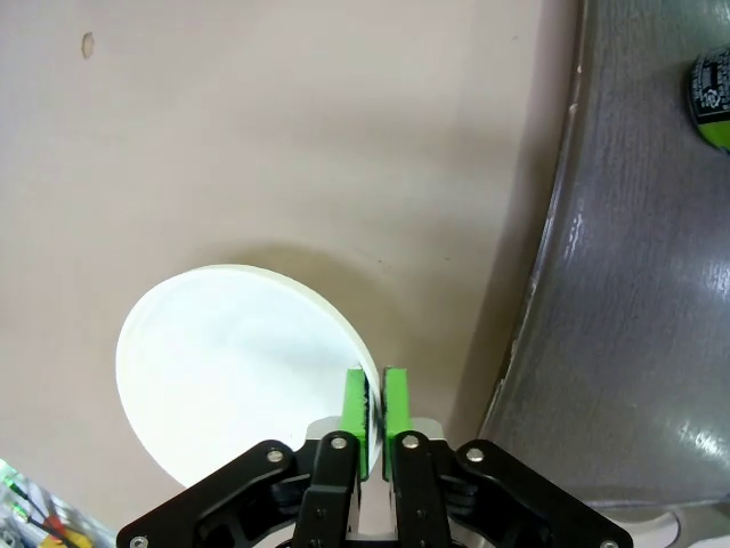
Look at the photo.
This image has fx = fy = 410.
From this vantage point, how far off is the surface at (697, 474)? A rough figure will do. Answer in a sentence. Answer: It's about 19 cm away.
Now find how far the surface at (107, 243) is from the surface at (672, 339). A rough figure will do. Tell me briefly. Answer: Roughly 30 cm in a straight line.
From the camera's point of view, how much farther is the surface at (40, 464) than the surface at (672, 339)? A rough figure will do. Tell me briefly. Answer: 8 cm farther.
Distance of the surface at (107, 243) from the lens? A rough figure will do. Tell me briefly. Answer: Around 19 cm.
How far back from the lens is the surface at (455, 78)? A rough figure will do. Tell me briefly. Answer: 15 cm.
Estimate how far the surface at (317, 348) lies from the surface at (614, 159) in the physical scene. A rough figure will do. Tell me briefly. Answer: Approximately 15 cm.
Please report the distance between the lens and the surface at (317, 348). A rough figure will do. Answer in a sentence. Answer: The surface at (317, 348) sits about 17 cm away.
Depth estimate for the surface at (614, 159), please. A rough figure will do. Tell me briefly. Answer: Roughly 15 cm.
